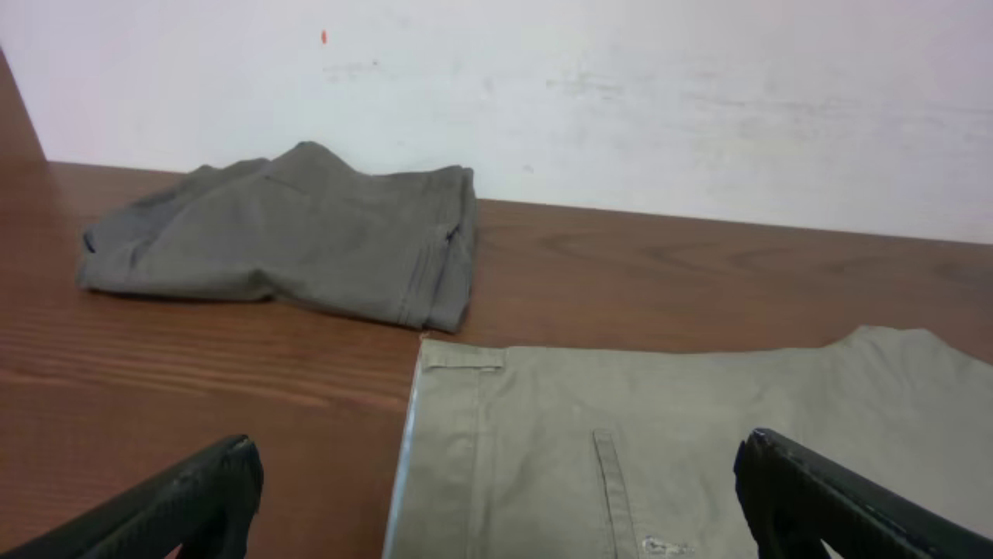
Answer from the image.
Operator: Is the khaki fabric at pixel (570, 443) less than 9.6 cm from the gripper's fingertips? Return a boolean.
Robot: False
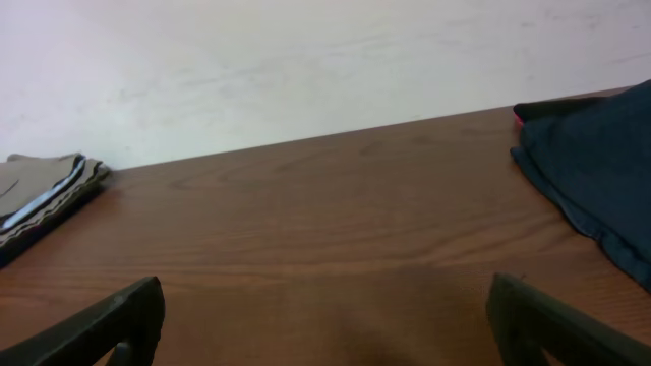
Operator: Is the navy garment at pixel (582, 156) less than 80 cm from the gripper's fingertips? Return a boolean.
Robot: True
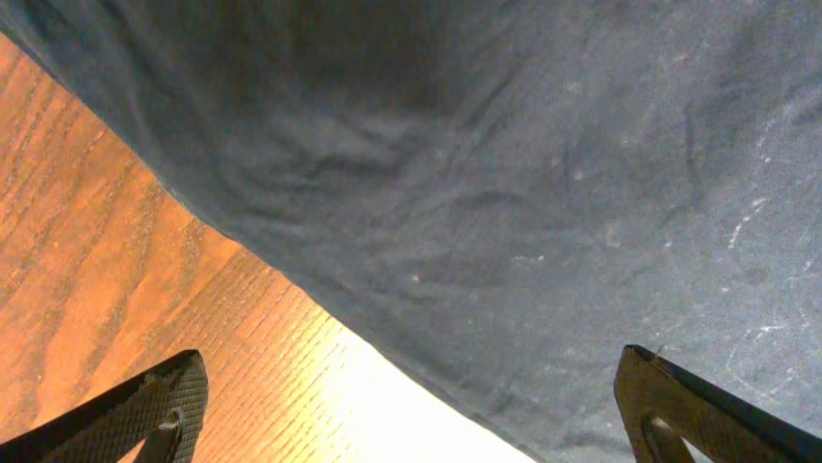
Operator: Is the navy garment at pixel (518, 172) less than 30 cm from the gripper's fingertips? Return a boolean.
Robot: True
